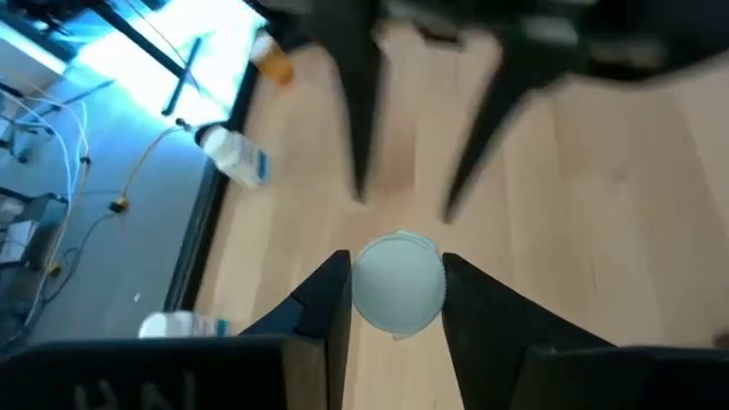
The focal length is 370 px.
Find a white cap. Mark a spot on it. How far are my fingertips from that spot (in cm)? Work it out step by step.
Where the fingertips would meet: pixel (402, 273), depth ≈ 11.0 cm
White cap: pixel (399, 271), depth ≈ 10.4 cm
Forward = object depth - fingertip depth = 10.4 - 11.0 = -0.6 cm
Right of the fingertips ≈ -0.1 cm
Down from the fingertips ≈ -0.1 cm
Distance = √(forward² + right² + down²) = √((-0.6)² + (-0.1)² + (-0.1)²) = 0.6 cm
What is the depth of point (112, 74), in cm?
361.6
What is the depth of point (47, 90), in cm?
379.4
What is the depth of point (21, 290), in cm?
262.7
